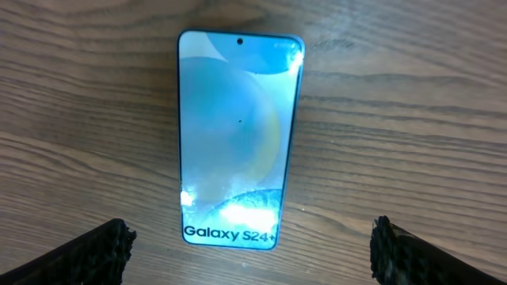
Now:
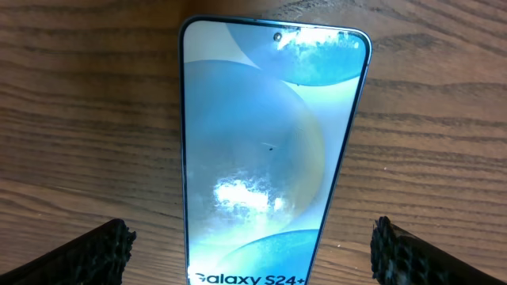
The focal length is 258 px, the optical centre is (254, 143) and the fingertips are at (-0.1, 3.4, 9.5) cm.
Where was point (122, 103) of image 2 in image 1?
[139, 88]
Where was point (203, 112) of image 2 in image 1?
[192, 94]
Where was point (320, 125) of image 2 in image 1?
[274, 103]
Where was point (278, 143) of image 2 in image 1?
[244, 117]
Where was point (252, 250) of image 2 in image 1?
[231, 206]
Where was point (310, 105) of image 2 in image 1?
[265, 88]
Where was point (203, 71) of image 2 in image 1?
[192, 64]
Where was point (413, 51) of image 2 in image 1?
[340, 51]
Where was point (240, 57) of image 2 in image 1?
[216, 54]
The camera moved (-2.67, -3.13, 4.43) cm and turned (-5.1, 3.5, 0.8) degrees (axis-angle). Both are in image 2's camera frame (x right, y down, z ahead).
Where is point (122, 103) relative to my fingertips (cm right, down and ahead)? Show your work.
Same point in image 1: (139, 88)
Lens distortion: small
With the camera's turn undone = (139, 88) rotated by (5.1, -3.5, -0.8) degrees = (116, 63)
Disparity in y = 63 - 103 = -40 px
Pixels from centre = 63 - 143 = -80 px
Depth = (focal length * move down - pixels from centre * move ahead) / disparity = (258 * (-3.13) - (-80) * 4.43) / (-40) = (-807.54 - (-354.4)) / (-40) = -453.14 / (-40) = 11.3 cm
Right of the camera = (x - centre x) * depth / focal length = (122 - 254) * 11.3 / 258 = -5.8 cm
Down from the camera = (y - centre y) * depth / focal length = (103 - 143) * 11.3 / 258 = -1.8 cm
From the fingertips = (right, down, depth) - fingertips = (-5.8, -1.8, 11.3) - (-0.1, 3.4, 9.5) = (-5.7, -5.2, 1.8) cm
Would the fingertips close on that exact spot? no
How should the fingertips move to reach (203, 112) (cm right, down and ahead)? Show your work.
Same point in image 1: (192, 94)
Lens distortion: small
With the camera's turn undone = (192, 94) rotated by (5.1, -3.5, -0.8) degrees = (173, 70)
Disparity in y = 70 - 112 = -42 px
Pixels from centre = 70 - 143 = -73 px
Depth = (focal length * move down - pixels from centre * move ahead) / disparity = (258 * (-3.13) - (-73) * 4.43) / (-42) = (-807.54 - (-323.39)) / (-42) = -484.15 / (-42) = 11.5 cm
Right of the camera = (x - centre x) * depth / focal length = (203 - 254) * 11.5 / 258 = -2.3 cm
Down from the camera = (y - centre y) * depth / focal length = (112 - 143) * 11.5 / 258 = -1.4 cm
From the fingertips = (right, down, depth) - fingertips = (-2.3, -1.4, 11.5) - (-0.1, 3.4, 9.5) = (-2.2, -4.8, 2.0) cm
Would the fingertips close on that exact spot? no
